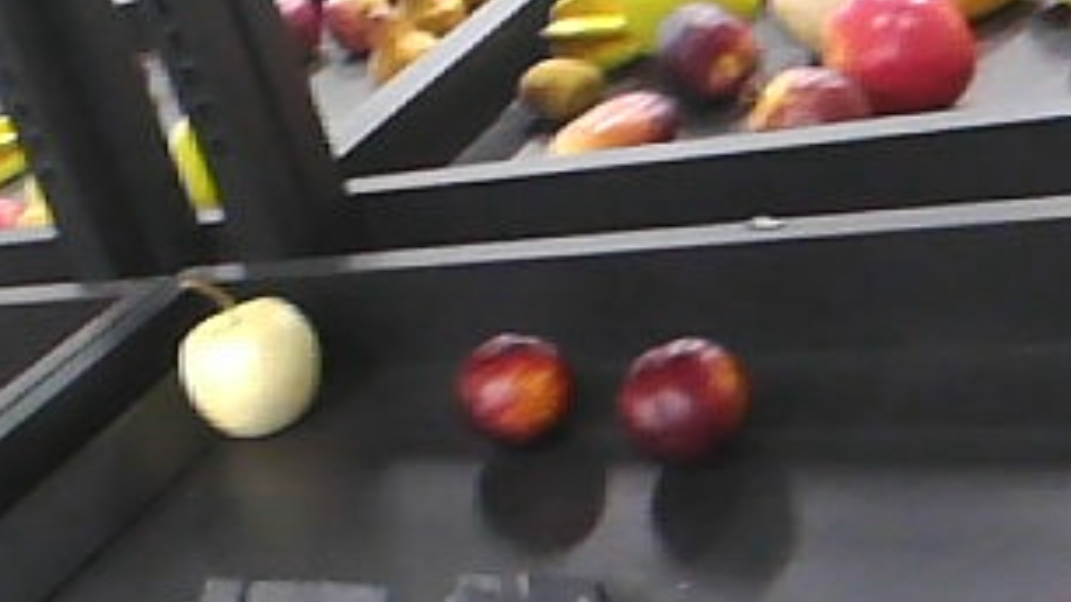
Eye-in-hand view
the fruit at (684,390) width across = 64 mm
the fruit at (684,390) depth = 824 mm
